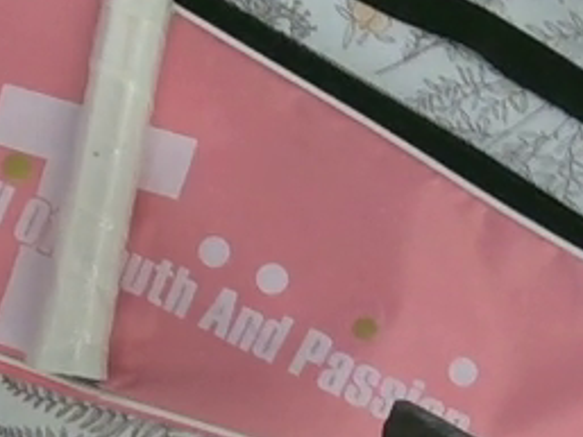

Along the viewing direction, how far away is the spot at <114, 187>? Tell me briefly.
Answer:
Approximately 32.1 centimeters.
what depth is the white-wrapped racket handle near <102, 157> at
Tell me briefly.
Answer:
Close to 32.1 centimeters.
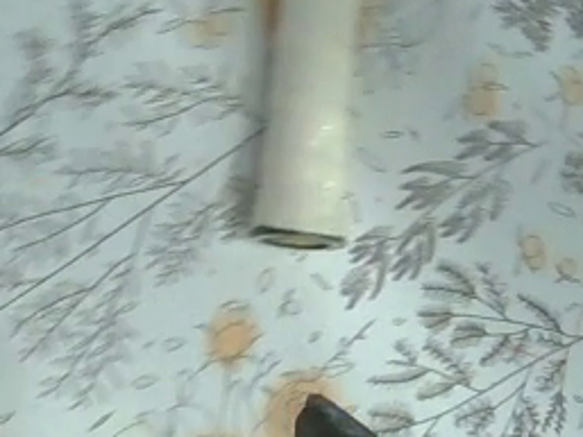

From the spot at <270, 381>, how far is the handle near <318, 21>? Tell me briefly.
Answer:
Estimated: 11.8 centimeters.
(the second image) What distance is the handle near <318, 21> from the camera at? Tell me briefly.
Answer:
That's 29.3 centimeters.
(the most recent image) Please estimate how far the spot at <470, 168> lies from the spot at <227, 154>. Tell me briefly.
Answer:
Best guess: 10.2 centimeters.
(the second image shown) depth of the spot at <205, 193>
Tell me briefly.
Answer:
That's 29.1 centimeters.
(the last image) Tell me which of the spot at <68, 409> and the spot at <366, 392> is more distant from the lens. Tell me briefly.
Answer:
Farther: the spot at <366, 392>
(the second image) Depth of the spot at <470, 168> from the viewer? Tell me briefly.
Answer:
35.0 centimeters.
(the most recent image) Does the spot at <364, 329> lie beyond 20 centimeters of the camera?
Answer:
yes
